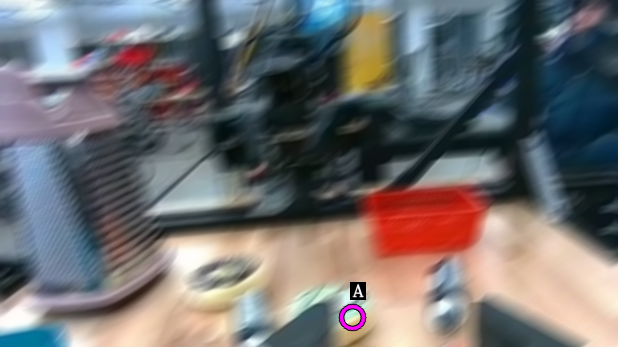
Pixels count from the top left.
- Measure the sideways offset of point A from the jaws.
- 0.9 inches to the left
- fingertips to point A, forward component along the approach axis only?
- about 10.6 inches
